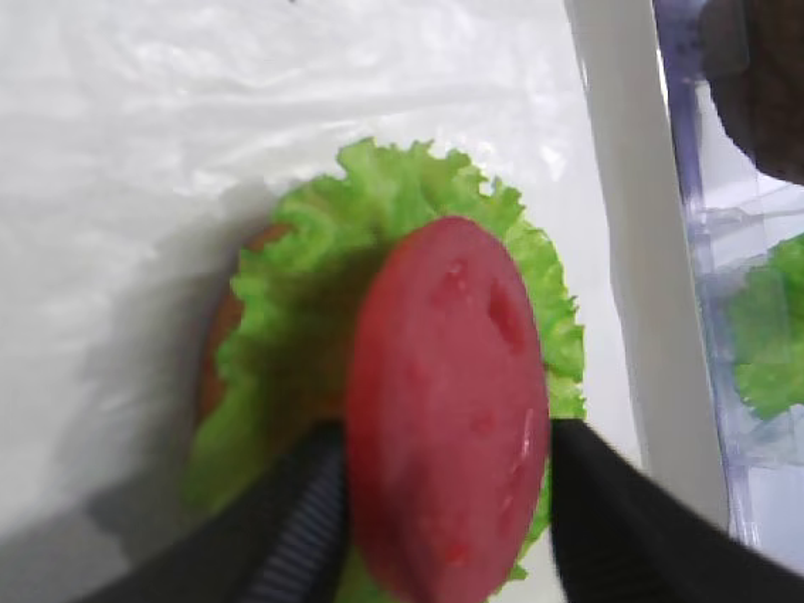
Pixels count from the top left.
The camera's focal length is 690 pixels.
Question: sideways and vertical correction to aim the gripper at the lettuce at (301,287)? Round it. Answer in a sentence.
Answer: I'd say 3 cm to the left and 2 cm up.

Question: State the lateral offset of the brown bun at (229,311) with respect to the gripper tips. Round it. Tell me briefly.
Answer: About 4 cm to the left.

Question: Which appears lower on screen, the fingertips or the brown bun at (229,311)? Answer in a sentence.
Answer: The fingertips are lower in the picture.

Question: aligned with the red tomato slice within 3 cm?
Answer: yes

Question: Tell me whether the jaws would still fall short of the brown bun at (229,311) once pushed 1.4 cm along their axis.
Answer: yes

